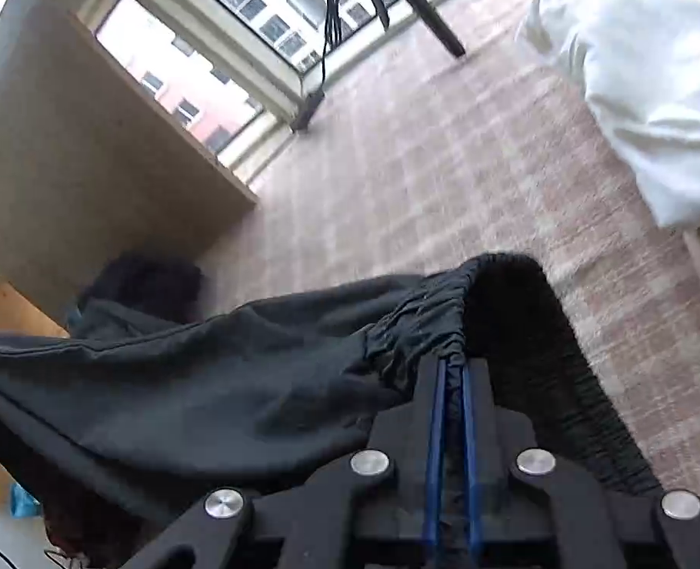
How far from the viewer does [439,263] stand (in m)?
0.29

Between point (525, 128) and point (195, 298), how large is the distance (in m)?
0.41

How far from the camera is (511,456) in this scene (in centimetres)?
8.1

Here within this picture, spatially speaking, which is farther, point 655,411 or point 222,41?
point 222,41

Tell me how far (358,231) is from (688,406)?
0.849 ft

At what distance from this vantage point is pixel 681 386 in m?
0.17

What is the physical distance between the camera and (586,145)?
0.24 meters

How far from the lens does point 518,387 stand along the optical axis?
148 millimetres

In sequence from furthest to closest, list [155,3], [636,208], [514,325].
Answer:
[155,3], [636,208], [514,325]

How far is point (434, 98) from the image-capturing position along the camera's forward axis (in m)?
0.37

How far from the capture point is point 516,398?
0.486ft

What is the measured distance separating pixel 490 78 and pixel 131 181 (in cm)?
47.3

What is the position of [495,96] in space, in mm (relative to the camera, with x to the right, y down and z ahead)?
(103, -138, 317)

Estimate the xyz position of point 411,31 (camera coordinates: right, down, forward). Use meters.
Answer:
(0.056, -0.266, 0.449)

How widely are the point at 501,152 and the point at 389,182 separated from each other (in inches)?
3.86

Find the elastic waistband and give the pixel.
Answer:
(421, 326)

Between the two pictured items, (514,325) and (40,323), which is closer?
(514,325)

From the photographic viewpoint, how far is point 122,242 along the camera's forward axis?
25.38 inches
